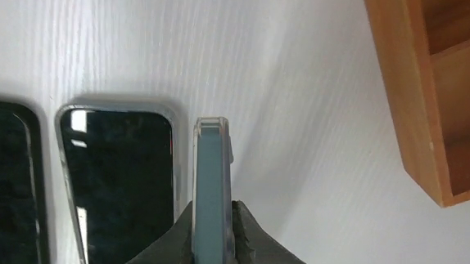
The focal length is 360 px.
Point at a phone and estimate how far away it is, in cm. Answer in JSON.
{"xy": [117, 134], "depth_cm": 21.8}
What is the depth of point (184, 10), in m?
0.194
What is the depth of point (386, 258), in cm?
27.7
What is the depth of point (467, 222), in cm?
26.1
